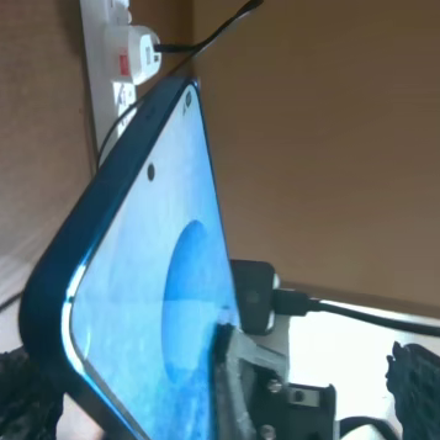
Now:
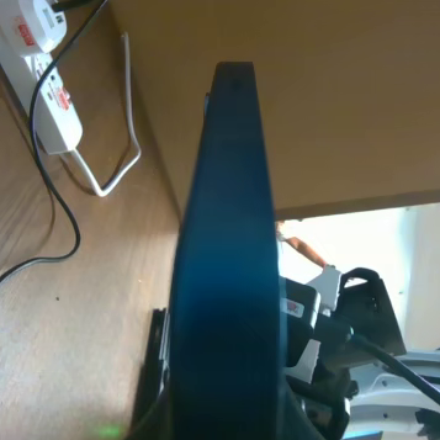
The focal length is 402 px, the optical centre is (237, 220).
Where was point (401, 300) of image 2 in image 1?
[381, 405]
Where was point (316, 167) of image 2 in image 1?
[340, 252]
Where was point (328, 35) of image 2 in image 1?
[386, 134]
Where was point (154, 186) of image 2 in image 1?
hidden
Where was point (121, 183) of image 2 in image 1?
hidden
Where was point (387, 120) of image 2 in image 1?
[421, 227]
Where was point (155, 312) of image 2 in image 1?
hidden
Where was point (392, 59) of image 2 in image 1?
out of view
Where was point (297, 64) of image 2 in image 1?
[350, 152]
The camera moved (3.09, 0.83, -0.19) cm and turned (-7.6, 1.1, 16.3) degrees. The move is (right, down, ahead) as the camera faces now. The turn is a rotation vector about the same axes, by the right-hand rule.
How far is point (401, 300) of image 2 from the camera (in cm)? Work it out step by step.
Same point in image 1: (381, 405)
Lens distortion: small
Corrected for the turn = (381, 405) rotated by (7.6, -1.1, -16.3) degrees = (403, 300)
Disparity in x = 403 − 401 = 2 px, too small to triangulate
Depth by eye ≈ 357.4 cm
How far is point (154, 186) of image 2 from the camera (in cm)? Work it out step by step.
Same point in image 1: hidden, so can't triangulate
Depth by eye ≈ 79.3 cm
